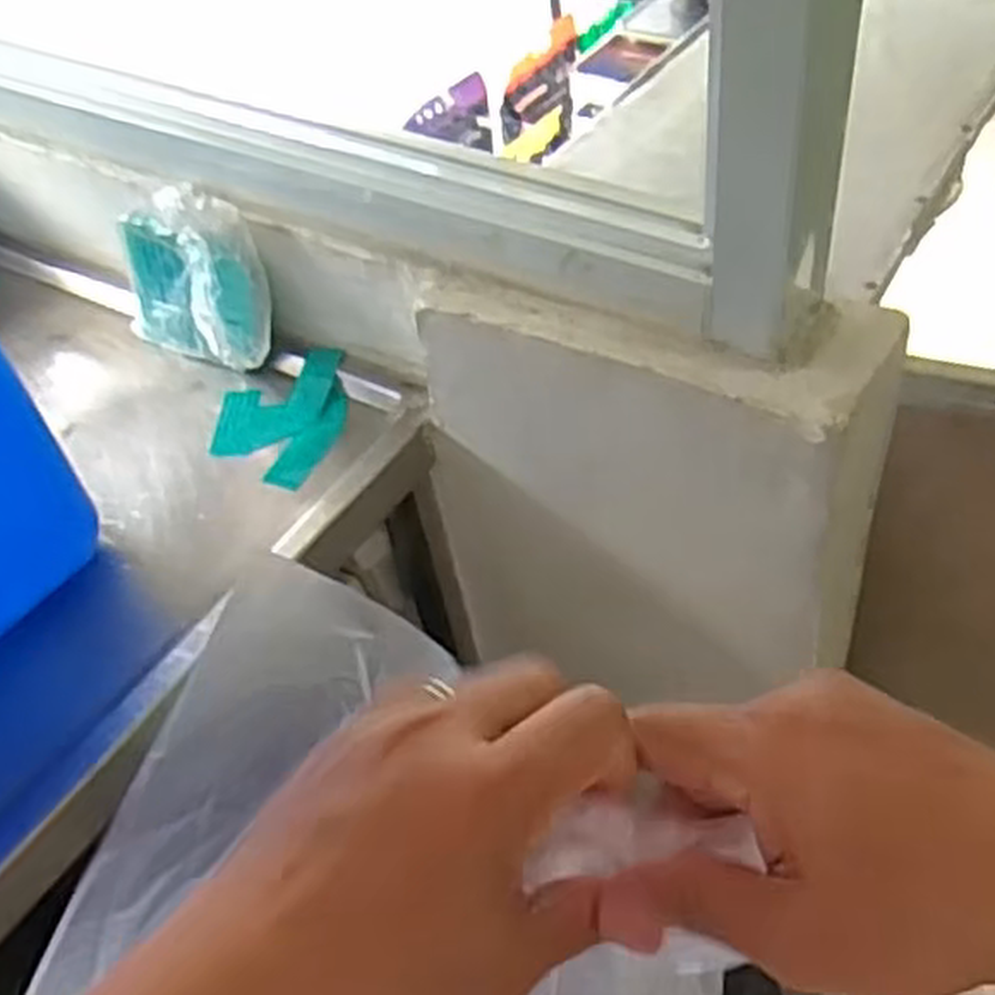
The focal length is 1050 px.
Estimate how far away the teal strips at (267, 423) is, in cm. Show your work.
Endpoints: (305, 358), (305, 482)
Physical size: about 9.2 cm
Size in pixels = 482 - 358 = 124 px
Depth = focal length * physical size / size in pixels = 1050 * 9.2 / 124 = 77.9 cm
